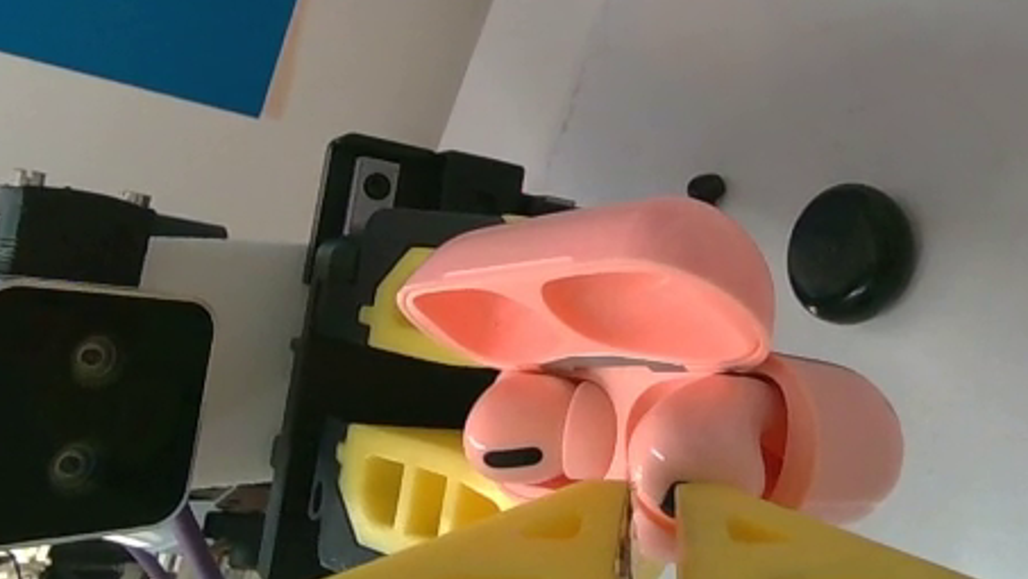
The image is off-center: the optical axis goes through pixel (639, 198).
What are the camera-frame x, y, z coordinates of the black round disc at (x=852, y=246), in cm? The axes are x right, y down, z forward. (7.1, 1.6, 30.0)
